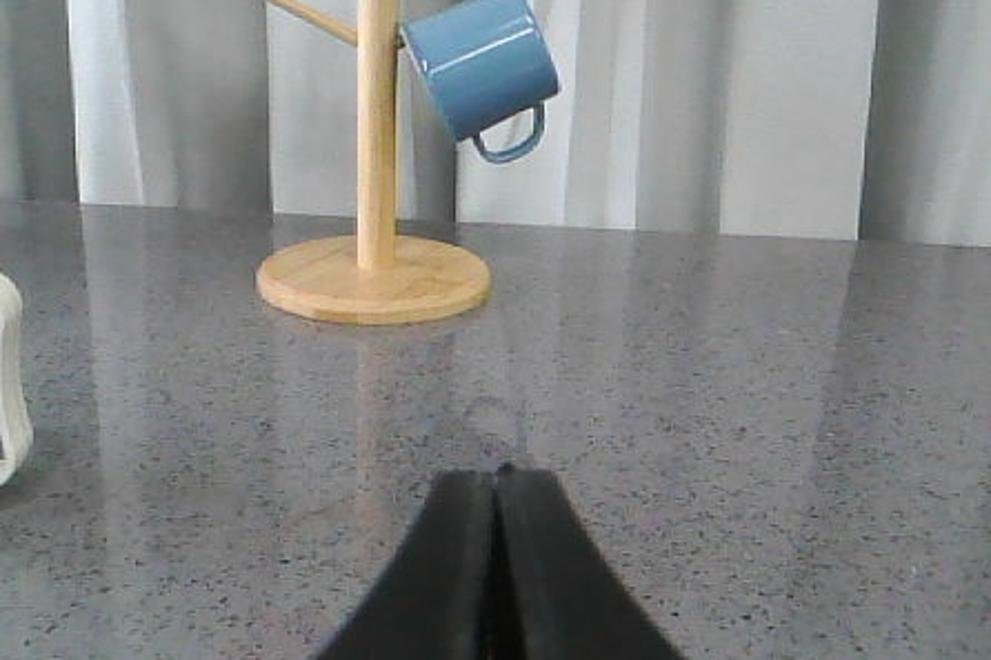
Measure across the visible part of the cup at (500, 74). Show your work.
Real span ≈ 6.7 cm
Opposite edges: (434, 102), (549, 55)
Span in pixels = √((549 − 434)² + (102 − 55)²) = 124 px
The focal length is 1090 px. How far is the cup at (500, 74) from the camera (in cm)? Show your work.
Depth = focal length × real span / span in pixels = 1090 × 6.7 / 124 = 58.9 cm
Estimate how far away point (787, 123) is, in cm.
73.8
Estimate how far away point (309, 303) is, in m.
0.577
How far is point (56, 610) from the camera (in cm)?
33.1
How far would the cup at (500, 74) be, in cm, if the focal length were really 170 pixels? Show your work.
Depth = focal length × real span / span in pixels = 170 × 6.7 / 124 = 9.2 cm
